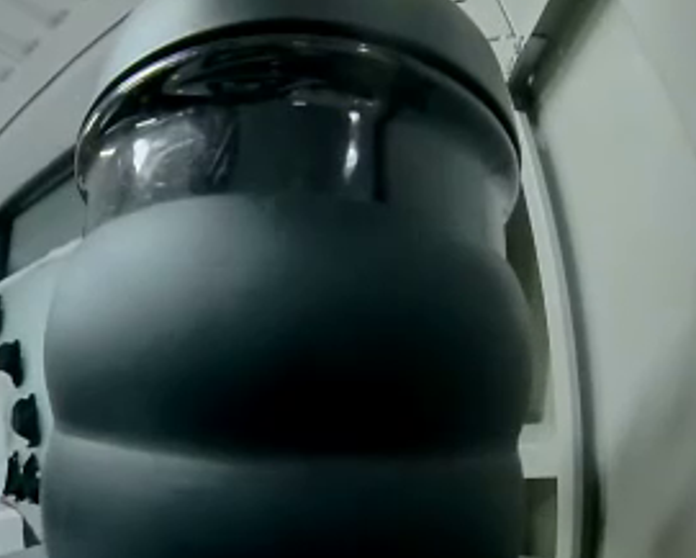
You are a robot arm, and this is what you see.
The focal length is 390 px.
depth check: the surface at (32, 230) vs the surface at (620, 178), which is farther The surface at (32, 230)
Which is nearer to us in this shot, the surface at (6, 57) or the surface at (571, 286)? The surface at (571, 286)
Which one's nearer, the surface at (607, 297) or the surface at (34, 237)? The surface at (607, 297)
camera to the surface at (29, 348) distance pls 5.6 feet
